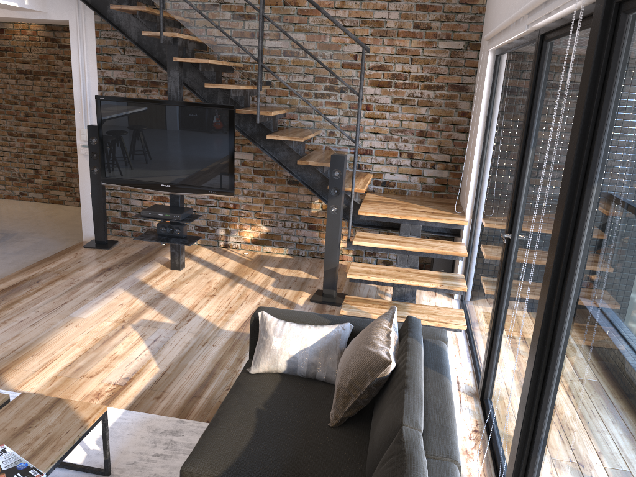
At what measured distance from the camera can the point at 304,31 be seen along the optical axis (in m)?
4.14

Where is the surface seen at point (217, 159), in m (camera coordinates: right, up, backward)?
(-0.83, 0.72, -4.54)

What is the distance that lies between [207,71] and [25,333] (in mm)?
2566

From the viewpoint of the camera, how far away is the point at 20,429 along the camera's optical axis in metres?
2.17

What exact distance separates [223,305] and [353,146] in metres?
1.62

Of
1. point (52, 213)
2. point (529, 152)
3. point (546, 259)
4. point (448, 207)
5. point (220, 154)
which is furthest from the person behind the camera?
point (52, 213)

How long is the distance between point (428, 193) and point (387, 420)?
3.60 m

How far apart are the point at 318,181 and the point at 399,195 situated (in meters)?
0.85

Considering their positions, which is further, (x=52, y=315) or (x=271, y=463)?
(x=52, y=315)

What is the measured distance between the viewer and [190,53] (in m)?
4.85

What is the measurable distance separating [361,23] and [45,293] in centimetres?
353

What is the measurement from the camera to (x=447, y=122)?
5.06m

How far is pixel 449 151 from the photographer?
513 centimetres

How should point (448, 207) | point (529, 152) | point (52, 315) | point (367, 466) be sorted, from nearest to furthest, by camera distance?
point (367, 466)
point (529, 152)
point (52, 315)
point (448, 207)

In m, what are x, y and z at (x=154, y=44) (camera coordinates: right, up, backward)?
(-1.44, 1.79, -4.86)

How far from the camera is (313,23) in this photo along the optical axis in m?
5.02

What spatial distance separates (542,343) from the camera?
2032 millimetres

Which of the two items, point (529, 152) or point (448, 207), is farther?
point (448, 207)

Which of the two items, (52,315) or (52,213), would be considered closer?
(52,315)

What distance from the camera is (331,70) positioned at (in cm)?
416

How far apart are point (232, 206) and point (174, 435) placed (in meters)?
3.20

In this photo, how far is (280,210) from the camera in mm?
5569

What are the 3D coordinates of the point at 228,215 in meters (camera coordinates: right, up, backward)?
(-0.92, 0.33, -5.68)
